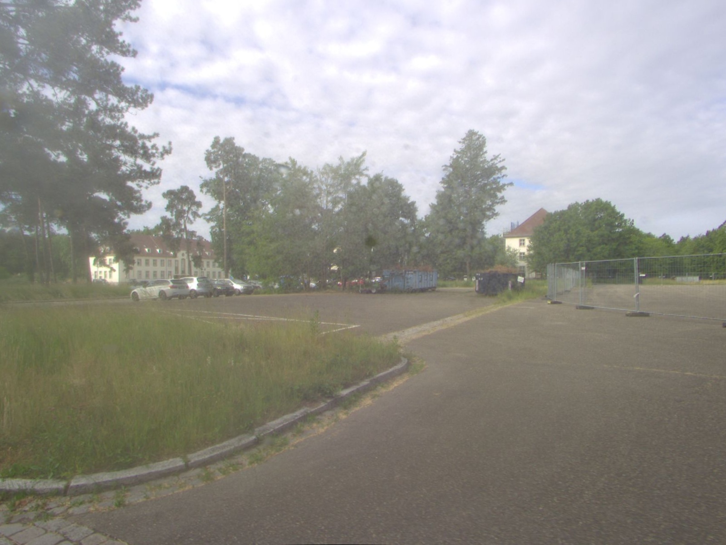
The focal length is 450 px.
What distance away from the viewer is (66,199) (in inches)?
802

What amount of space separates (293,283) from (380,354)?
2668 centimetres

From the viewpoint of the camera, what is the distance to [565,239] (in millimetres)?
72807

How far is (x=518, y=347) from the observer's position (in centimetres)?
964

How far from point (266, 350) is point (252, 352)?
0.23 meters

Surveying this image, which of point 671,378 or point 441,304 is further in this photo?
point 441,304

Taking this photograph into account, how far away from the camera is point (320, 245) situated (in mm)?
32151

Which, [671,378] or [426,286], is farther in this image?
[426,286]

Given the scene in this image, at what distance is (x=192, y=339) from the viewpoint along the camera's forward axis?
22.2ft

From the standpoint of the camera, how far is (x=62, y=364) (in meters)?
6.25

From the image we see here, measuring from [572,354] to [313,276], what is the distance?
2939 cm

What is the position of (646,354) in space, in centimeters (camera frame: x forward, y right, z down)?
(889, 542, 150)

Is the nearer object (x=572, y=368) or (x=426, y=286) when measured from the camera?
(x=572, y=368)

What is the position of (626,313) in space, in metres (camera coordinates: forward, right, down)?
(17.77, 10.07, 1.53)

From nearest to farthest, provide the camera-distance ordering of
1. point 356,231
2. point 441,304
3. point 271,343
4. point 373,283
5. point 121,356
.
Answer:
point 121,356 < point 271,343 < point 441,304 < point 356,231 < point 373,283

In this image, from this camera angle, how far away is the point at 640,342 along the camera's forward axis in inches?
408

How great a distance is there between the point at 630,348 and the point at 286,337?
23.4 feet

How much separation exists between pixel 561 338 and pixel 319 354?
680 centimetres

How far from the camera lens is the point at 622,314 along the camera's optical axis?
56.4ft

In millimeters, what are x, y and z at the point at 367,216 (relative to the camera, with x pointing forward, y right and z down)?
(33404, 314, -4025)

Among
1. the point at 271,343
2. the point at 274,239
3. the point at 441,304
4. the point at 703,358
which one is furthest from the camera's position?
the point at 274,239

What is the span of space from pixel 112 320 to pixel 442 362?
18.7 feet

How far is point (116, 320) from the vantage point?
7175 mm
